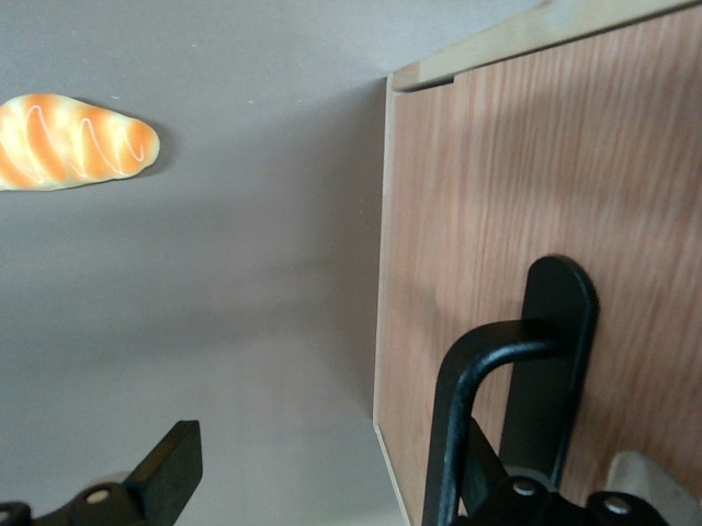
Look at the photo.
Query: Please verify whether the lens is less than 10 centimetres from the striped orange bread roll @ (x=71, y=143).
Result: no
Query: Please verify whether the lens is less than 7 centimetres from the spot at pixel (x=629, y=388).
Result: no
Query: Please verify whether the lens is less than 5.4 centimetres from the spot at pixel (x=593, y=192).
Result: no
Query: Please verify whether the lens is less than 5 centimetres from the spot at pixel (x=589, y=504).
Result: no
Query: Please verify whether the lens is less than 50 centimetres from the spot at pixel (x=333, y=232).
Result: yes
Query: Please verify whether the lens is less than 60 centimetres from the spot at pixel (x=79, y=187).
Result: yes
